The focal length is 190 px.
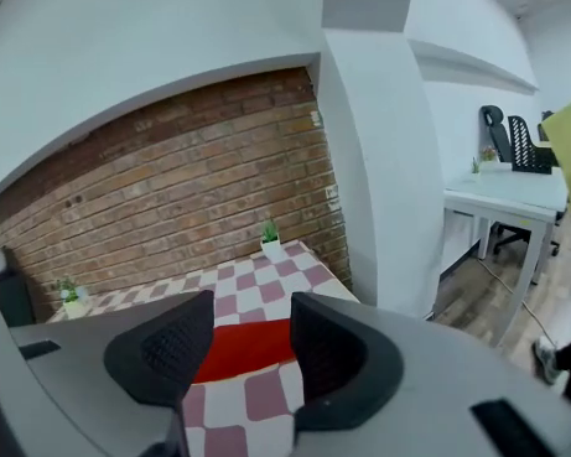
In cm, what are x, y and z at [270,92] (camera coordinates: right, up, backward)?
(-4.1, 51.3, -59.4)

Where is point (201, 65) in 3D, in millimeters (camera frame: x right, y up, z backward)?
(-236, 487, -392)

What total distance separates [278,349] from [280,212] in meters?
0.500

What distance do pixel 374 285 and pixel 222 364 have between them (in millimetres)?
650

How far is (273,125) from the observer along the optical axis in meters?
0.635

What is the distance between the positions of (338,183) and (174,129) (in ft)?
2.240

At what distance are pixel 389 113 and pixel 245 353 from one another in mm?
798

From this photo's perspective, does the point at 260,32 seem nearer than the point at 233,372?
No

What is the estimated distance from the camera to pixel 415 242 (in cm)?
72.9

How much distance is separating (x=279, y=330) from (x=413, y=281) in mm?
736

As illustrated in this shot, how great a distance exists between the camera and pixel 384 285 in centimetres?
74.8

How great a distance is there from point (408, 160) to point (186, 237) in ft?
2.892

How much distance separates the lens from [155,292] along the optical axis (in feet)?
1.941

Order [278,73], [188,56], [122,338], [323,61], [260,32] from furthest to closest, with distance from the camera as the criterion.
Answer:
[278,73] > [323,61] > [260,32] > [188,56] > [122,338]

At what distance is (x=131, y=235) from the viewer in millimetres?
595

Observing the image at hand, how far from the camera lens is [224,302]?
50.5cm

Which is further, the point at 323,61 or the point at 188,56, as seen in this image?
the point at 323,61

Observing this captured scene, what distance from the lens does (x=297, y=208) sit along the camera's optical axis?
756 millimetres

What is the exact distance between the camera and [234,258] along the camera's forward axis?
0.740 metres

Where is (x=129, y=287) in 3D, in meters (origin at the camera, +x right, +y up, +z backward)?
(-0.665, -0.286, -0.640)

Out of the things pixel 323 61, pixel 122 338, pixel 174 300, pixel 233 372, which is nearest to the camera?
pixel 122 338

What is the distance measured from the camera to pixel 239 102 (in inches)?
22.60

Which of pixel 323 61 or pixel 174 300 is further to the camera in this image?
pixel 323 61
